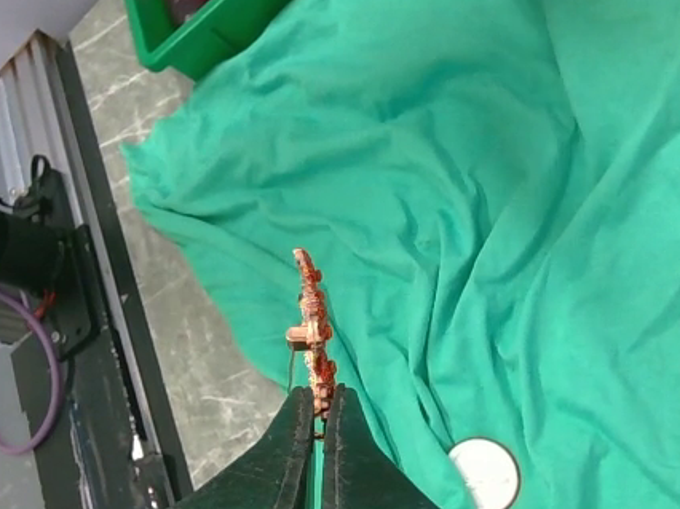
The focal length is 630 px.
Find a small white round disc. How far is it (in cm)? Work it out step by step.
Pixel: (487, 466)
Edge pixels: (473, 439), (508, 507)
Size in pixels = √((508 − 473)² + (507 − 439)²) = 76 px
Actual size ≈ 4.0 cm
Distance = focal length × actual size / size in pixels = 630 × 4.0 / 76 = 33.2 cm
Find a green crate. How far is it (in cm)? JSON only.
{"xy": [235, 16], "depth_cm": 47.3}
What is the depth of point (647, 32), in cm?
32.8
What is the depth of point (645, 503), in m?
0.306
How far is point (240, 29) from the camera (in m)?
0.486
